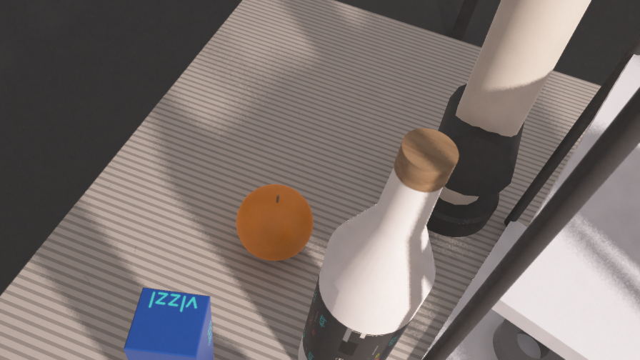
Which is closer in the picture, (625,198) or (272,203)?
(625,198)

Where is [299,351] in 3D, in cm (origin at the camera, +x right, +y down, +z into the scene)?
(-1.9, 15.8, 49.5)

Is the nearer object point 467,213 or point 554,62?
point 554,62

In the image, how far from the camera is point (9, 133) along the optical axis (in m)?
1.494

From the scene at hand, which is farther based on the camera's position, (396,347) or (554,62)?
(396,347)

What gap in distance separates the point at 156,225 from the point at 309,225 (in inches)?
6.63

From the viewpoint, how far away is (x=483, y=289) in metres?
0.275

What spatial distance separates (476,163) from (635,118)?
1.162 ft

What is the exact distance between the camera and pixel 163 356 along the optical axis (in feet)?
1.025

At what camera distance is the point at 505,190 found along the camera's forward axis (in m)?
0.669

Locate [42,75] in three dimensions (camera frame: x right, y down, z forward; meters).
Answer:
(-0.850, -0.321, 1.645)

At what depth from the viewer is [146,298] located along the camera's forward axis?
12.92 inches

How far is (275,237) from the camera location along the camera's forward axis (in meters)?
0.514

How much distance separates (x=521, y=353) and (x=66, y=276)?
1.453ft

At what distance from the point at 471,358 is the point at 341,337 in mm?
192

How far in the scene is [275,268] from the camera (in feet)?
1.837

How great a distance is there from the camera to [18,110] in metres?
1.548
